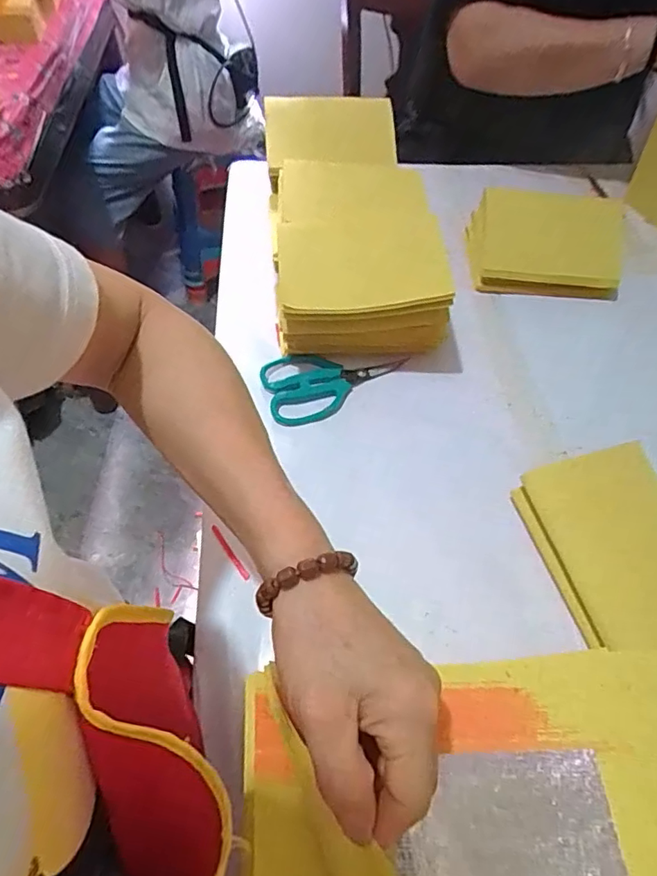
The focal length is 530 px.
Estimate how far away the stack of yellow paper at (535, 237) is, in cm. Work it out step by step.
Endpoints: (465, 238), (623, 248)
True size: about 18.4 cm
Apparent size = sqrt((623 - 465)^2 + (248 - 238)^2) = 158 px
Distance = focal length * true size / apparent size = 530 * 18.4 / 158 = 61.7 cm
